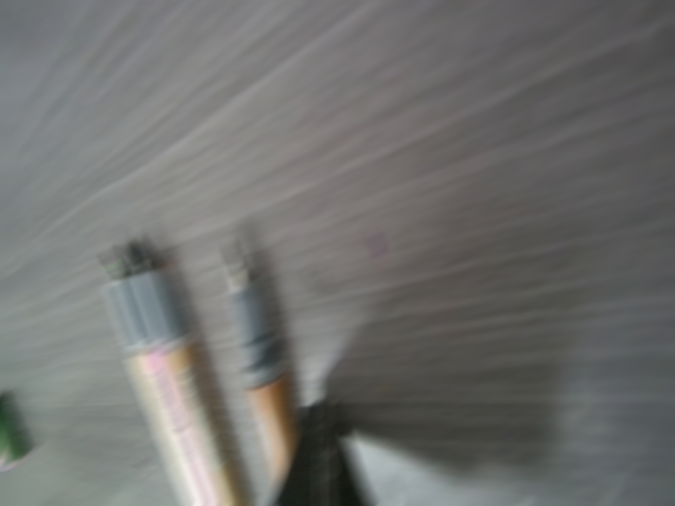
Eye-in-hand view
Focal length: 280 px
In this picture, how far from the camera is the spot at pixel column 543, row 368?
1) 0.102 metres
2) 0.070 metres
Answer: 2)
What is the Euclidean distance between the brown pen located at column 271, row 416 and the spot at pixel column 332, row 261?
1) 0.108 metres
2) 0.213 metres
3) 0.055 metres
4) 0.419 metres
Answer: 3)
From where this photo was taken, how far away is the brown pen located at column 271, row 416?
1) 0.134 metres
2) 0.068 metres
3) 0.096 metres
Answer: 3)
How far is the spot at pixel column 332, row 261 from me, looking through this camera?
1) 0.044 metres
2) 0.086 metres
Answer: 2)
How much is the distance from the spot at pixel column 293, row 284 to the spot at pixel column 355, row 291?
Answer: 0.021 metres
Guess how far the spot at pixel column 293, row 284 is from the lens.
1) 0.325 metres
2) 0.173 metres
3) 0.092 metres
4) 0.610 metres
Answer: 3)
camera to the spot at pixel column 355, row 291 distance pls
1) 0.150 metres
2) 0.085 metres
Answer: 2)
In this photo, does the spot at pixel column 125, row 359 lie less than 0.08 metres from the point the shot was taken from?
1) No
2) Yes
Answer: 1)
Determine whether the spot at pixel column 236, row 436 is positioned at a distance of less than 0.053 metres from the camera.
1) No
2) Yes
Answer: 1)
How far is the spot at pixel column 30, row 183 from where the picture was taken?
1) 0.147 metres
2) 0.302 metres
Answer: 1)
